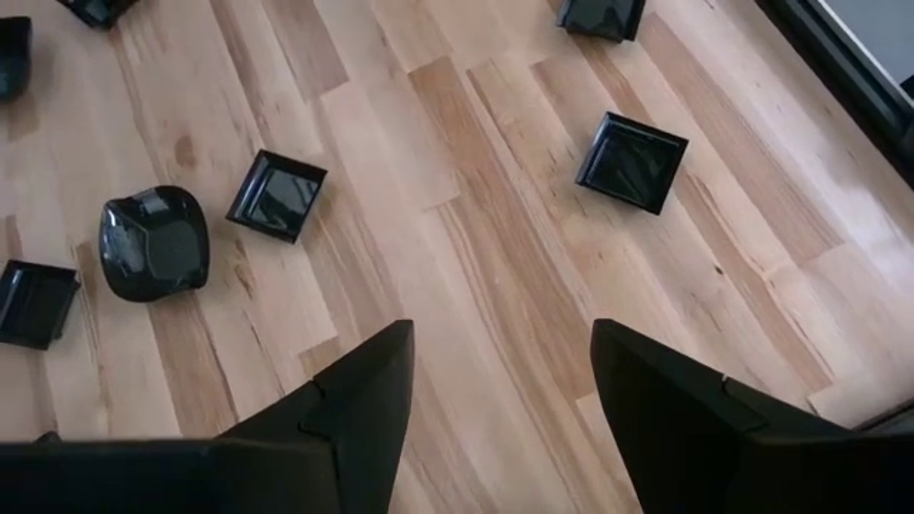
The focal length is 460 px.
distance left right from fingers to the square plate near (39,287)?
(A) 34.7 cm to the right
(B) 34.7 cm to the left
B
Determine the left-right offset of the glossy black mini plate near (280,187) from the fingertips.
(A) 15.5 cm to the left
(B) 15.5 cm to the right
A
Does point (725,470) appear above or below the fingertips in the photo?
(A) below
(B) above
A
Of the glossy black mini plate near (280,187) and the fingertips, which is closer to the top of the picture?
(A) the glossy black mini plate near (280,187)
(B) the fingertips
A
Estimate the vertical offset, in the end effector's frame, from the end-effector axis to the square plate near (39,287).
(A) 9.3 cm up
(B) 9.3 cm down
B
